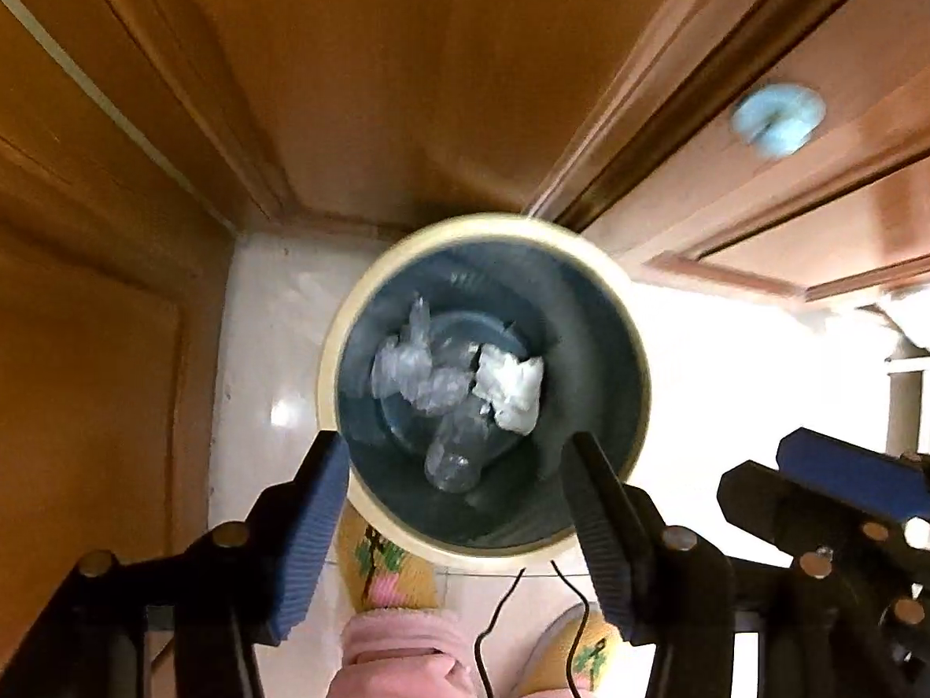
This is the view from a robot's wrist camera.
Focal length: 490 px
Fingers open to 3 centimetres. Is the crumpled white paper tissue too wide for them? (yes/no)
Yes.

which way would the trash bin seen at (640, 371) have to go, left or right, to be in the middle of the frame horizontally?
left

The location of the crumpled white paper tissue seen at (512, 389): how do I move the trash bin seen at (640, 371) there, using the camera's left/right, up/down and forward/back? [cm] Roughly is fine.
left by 8 / down by 3 / forward by 15

